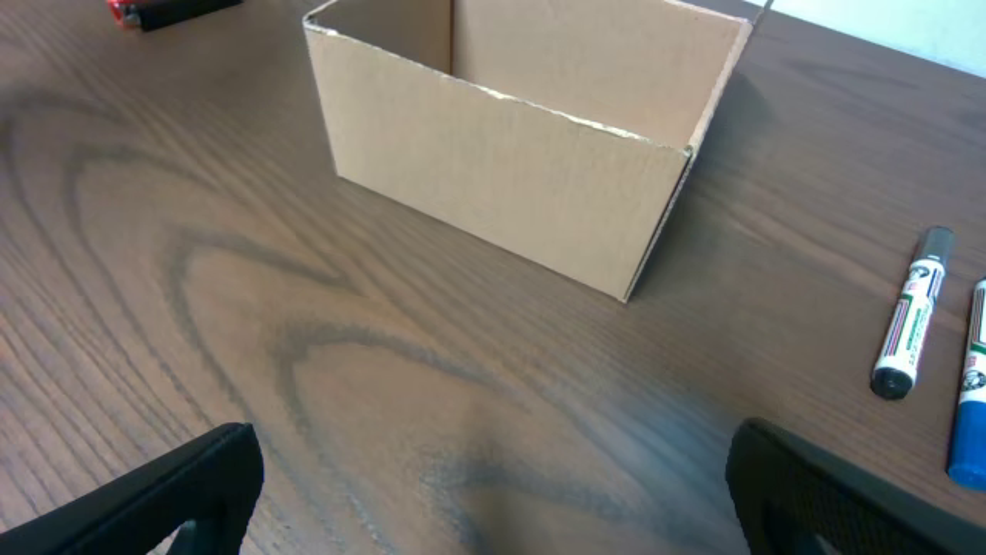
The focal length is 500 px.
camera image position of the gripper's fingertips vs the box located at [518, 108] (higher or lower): lower
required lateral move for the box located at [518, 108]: right
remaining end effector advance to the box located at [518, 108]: 6 inches
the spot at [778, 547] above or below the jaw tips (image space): below
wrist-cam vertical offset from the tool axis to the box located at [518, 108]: up: 2 inches
